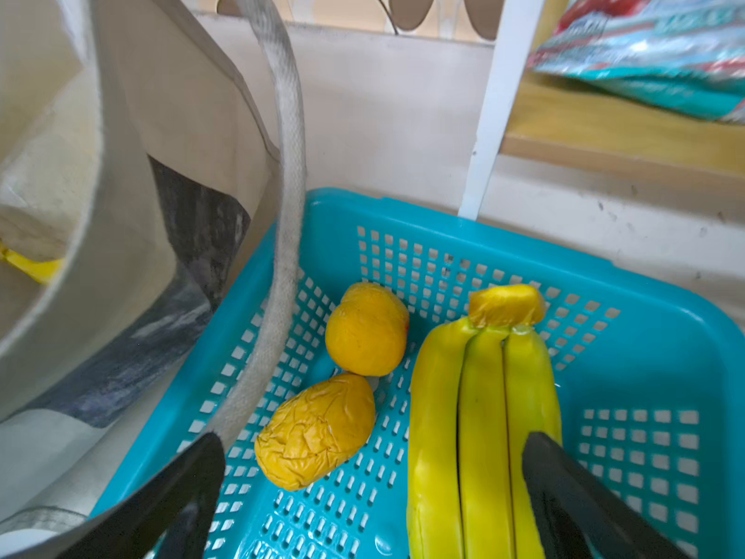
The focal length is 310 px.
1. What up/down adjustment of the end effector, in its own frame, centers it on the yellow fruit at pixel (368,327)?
down by 4.2 centimetres
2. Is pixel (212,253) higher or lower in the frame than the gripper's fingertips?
higher
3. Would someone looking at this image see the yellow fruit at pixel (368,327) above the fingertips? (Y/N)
Y
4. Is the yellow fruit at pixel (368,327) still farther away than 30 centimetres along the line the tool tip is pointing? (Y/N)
N
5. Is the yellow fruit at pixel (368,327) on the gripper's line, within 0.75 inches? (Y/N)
N
